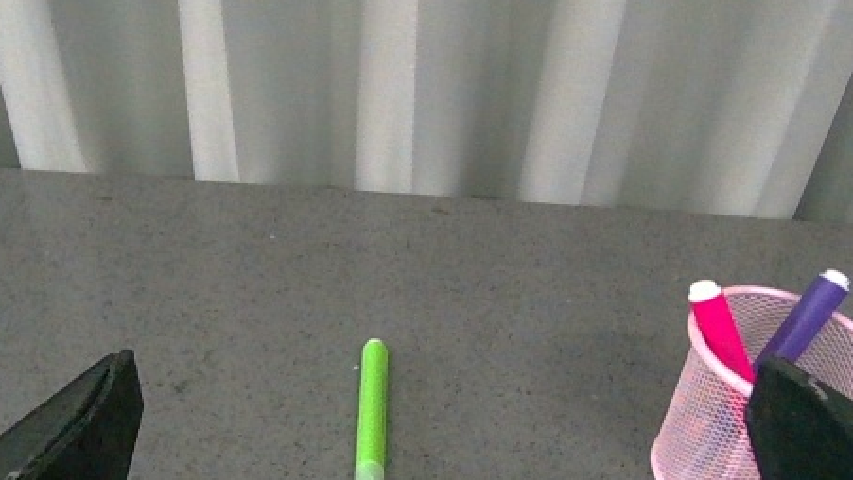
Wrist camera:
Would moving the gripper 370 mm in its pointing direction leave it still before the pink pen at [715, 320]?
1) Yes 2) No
2)
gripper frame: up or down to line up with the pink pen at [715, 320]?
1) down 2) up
1)
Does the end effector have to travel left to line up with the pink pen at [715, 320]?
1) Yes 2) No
2)
